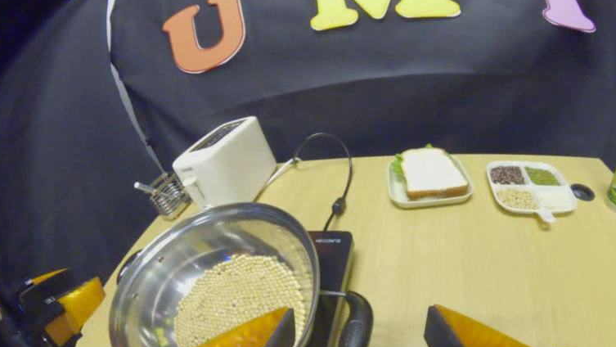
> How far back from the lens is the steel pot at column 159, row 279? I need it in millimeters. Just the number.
292
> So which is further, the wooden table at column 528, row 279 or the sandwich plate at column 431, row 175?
sandwich plate
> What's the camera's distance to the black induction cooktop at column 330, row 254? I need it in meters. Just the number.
0.319
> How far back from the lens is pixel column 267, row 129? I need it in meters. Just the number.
0.779
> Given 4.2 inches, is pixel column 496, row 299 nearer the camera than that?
No
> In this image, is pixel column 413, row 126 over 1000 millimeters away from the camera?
No
